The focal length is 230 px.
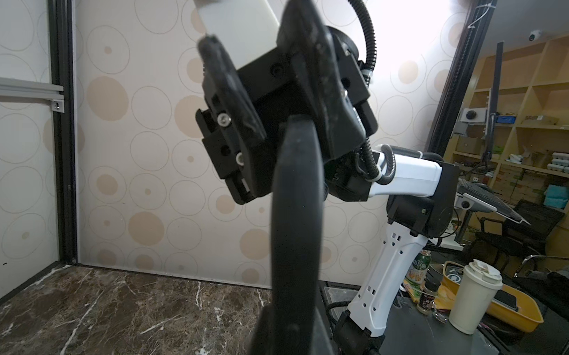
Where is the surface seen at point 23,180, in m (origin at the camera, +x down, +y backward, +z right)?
(0.008, -0.552, -0.611)

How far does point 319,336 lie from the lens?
0.072 meters

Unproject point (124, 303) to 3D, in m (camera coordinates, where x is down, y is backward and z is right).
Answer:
(0.284, -0.557, -0.383)

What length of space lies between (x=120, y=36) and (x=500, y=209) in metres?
1.052

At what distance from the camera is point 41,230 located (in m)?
0.614

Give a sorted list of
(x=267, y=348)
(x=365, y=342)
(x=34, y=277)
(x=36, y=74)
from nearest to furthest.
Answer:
1. (x=267, y=348)
2. (x=365, y=342)
3. (x=36, y=74)
4. (x=34, y=277)

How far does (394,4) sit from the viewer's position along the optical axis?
61.8 cm

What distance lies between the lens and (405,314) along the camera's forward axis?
28.07 inches

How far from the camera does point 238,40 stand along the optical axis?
142mm

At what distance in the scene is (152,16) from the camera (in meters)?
0.593

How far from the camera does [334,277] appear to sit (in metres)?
0.800

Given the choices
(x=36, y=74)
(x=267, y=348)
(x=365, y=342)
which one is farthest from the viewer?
(x=36, y=74)

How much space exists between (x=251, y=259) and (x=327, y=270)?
0.261 m

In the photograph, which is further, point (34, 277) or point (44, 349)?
point (34, 277)

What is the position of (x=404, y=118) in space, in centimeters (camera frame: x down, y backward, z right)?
(-16.1, -68.7, 35.0)

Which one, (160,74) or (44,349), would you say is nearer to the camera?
(44,349)

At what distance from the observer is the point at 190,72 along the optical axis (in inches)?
24.62

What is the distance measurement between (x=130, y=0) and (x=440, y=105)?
2.793ft

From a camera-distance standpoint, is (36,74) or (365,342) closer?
(365,342)

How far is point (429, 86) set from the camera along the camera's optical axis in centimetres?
67.2

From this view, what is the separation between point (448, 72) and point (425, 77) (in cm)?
6.8

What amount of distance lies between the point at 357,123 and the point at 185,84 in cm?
63.8

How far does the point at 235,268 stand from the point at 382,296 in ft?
1.602
